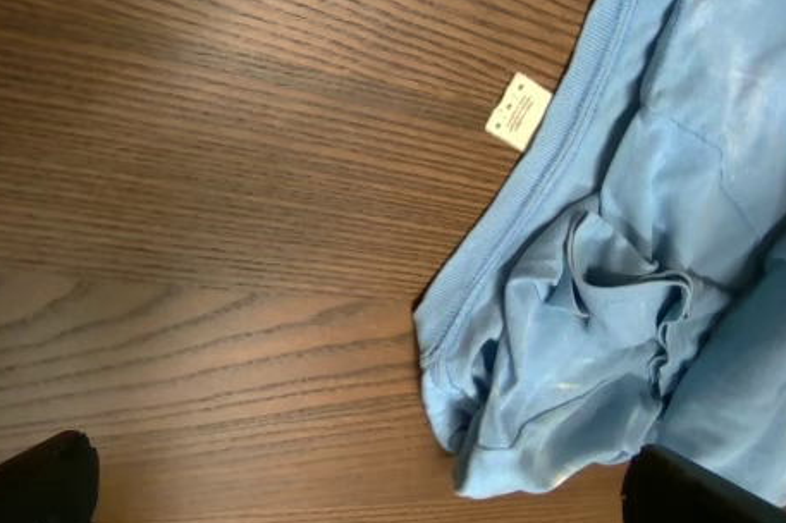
How far is it, along the gripper's heading, from the fingertips to the blue cloth @ x=704, y=162?
0.171 metres
Need to know: does aligning with the blue cloth @ x=704, y=162 require a leftward move of the jaws?
no
vertical offset of the blue cloth @ x=704, y=162 from the tool axis in the tool frame?
0.005 metres up
